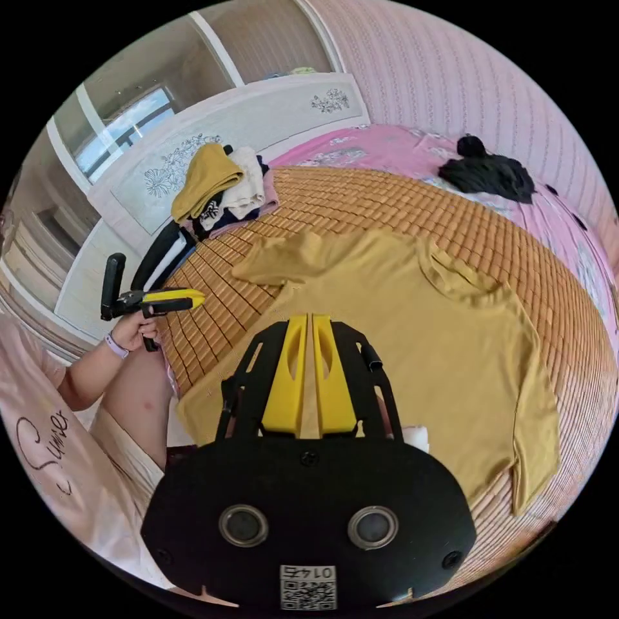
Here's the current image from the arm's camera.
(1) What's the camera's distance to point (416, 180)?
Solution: 15.7 inches, roughly.
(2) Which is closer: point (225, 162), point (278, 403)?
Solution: It looks like point (278, 403) is nearer.
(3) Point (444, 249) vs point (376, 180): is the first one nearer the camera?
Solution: yes
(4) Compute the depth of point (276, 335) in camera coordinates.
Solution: It's about 3.8 inches away.
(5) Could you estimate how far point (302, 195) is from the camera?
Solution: That's 19.3 inches.
